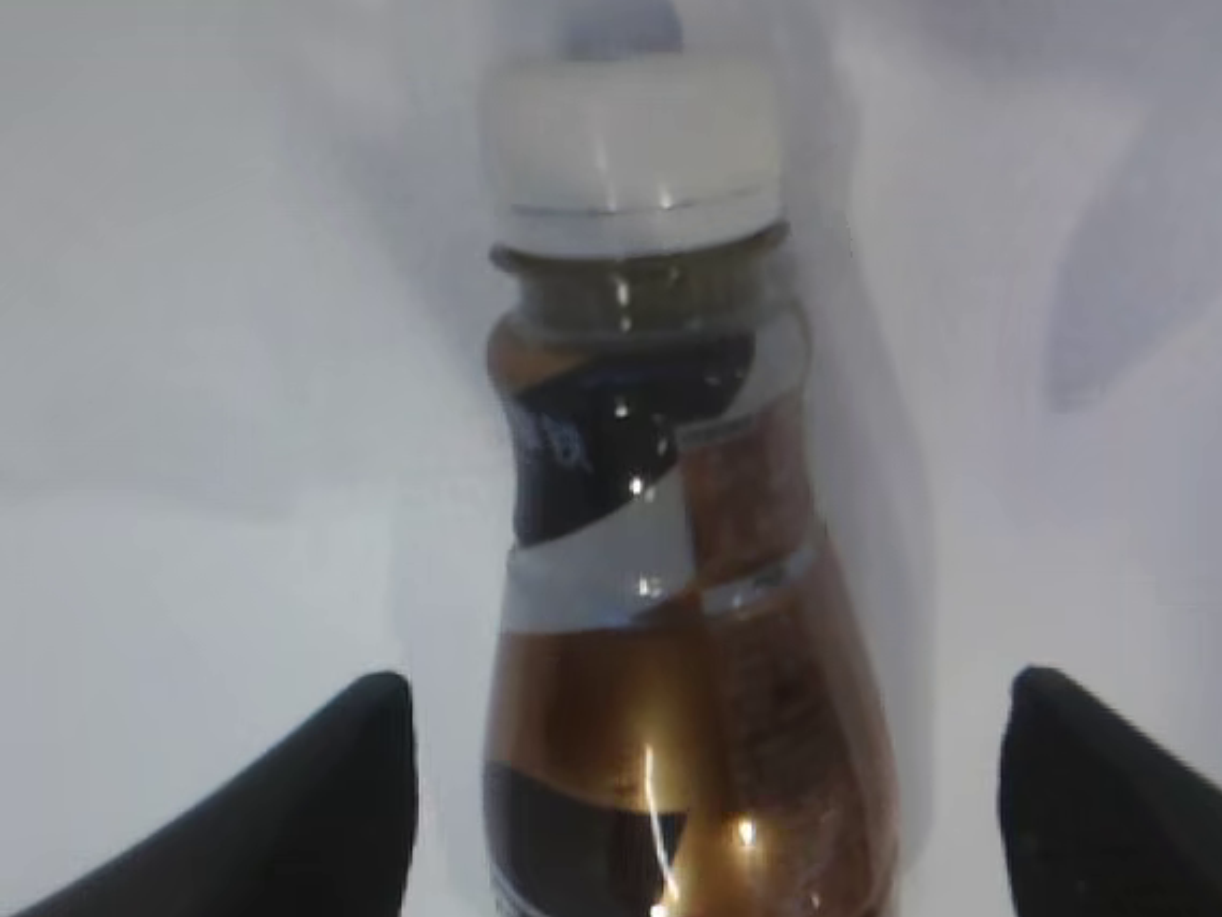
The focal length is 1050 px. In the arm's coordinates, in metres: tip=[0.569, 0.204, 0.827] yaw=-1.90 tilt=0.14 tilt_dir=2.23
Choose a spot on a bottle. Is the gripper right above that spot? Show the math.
Bottle: at (668, 630)
Spot straight below the gripper: (708, 746)
Error right in the picture ~ -0.005 m
Error up in the picture ~ 0.014 m
Picture right, in the arm's axes = (cos(yaw), sin(yaw)) = (cos(-1.90), sin(-1.90)) = (-0.323, -0.946)
Picture up, in the arm's axes = (-sin(yaw), cos(yaw)) = (0.946, -0.323)
Move = error right * picture right + error up * picture up = -0.005 * (-0.323, -0.946) + 0.014 * (0.946, -0.323) = (0.015, 0.000) m
New position = tip + move = (0.569, 0.204) + (0.015, 0.000) = (0.584, 0.204) m
Length of the move = sqrt(0.015**2 + 0.000**2) = 0.015 m
Lined up (within 0.02 m)? 0.015 < 0.02, so yes
